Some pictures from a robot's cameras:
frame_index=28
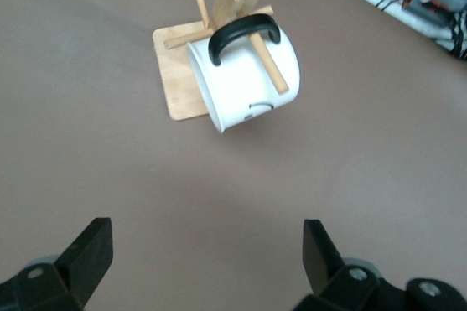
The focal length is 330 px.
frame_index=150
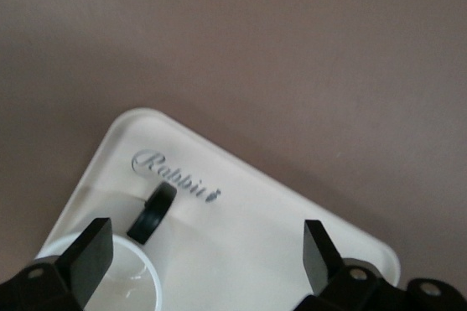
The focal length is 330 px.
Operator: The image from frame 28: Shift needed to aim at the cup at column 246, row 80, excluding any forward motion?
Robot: right 2.6 centimetres, then up 8.0 centimetres
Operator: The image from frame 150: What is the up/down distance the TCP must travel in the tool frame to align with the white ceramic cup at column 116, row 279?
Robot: down 10.7 centimetres
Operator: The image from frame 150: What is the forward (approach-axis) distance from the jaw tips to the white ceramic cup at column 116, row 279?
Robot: roughly 13.3 centimetres
